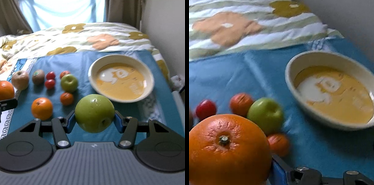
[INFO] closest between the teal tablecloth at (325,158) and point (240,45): The teal tablecloth at (325,158)
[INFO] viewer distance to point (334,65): 18.8 inches
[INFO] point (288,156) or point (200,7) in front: Point (288,156)
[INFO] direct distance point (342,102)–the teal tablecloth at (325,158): 5.0 inches
